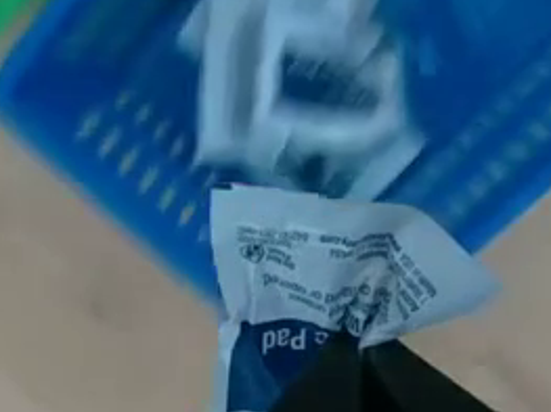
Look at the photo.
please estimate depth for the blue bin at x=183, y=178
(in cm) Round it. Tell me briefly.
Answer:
The range from the camera to the blue bin at x=183, y=178 is 20 cm.
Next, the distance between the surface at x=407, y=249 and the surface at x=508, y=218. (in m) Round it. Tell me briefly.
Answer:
Straight-line distance, the surface at x=407, y=249 to the surface at x=508, y=218: 0.07 m.
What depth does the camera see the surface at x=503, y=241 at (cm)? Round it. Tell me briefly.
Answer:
The surface at x=503, y=241 appears at a camera distance of 22 cm.
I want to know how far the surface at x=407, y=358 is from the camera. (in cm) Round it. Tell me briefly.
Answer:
From where the picture was taken, the surface at x=407, y=358 is about 9 cm away.
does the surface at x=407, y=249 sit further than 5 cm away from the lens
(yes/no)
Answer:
yes
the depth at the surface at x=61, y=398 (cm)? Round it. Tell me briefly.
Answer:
The surface at x=61, y=398 is at a depth of 25 cm.
